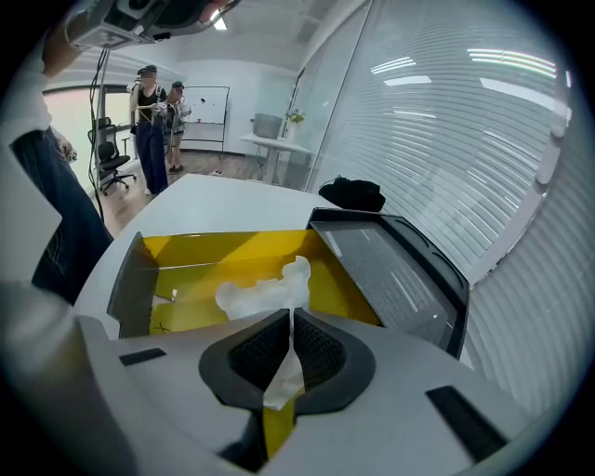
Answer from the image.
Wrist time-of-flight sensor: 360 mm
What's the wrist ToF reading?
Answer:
The wrist time-of-flight sensor reads 360 mm.
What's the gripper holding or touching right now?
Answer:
It's got a crumpled, thin white piece of material between its black fingers.
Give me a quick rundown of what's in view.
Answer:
It's a bright office-like room with a white table holding an open box with a yellow interior and a dark lid, plus a crumpled white item at the gripper. A black item sits on the table behind the box, next to a wall with horizontal blinds. In the background there are people standing, a black office chair, a whiteboard and a small table with a plant.
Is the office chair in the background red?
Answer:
No, it's black.
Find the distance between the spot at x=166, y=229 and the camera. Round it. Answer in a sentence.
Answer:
The spot at x=166, y=229 sits 17 centimetres from the camera.
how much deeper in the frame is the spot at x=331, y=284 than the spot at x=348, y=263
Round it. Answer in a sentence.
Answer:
Compared with the spot at x=348, y=263, the spot at x=331, y=284 is farther from the lens by 4 centimetres.
